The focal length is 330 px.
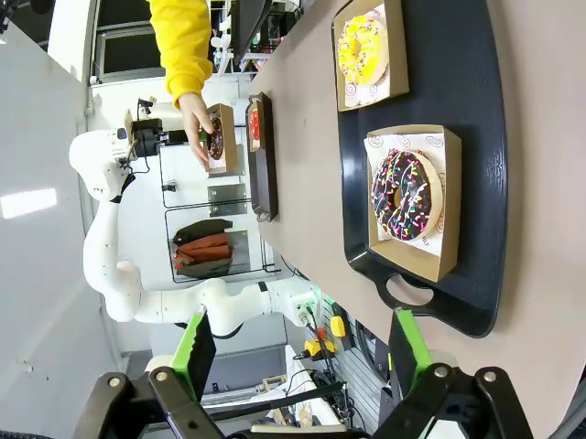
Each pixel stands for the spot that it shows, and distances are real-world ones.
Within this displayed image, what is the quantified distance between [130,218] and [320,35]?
401.4 centimetres

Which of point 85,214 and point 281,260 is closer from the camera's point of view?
point 85,214

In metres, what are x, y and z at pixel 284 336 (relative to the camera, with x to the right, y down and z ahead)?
(-0.150, 1.612, 4.790)

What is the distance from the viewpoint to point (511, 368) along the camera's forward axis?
0.792 feet

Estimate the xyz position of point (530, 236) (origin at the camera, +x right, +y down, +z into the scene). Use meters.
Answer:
(0.193, 0.007, 0.223)

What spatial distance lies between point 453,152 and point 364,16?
213mm

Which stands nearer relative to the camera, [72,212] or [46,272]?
[46,272]

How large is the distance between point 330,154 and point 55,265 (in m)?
3.07

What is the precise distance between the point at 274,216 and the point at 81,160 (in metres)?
0.55

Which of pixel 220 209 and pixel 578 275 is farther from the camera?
pixel 220 209

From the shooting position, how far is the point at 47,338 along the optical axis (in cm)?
216.8

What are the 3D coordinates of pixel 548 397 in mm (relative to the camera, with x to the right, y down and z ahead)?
(218, 145, 196)

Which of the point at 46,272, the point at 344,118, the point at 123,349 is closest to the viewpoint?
the point at 344,118

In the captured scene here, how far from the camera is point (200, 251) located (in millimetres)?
4068

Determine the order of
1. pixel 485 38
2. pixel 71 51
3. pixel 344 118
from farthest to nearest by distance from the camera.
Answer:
pixel 71 51, pixel 344 118, pixel 485 38

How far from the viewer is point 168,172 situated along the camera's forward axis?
4033mm

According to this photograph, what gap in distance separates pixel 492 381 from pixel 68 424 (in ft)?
11.04

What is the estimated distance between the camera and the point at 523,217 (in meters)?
0.23

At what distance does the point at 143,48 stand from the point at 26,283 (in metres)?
3.31

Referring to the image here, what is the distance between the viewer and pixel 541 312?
0.21 metres

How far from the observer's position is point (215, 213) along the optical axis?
14.151 ft

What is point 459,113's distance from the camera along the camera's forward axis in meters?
0.28

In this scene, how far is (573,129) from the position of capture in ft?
0.56
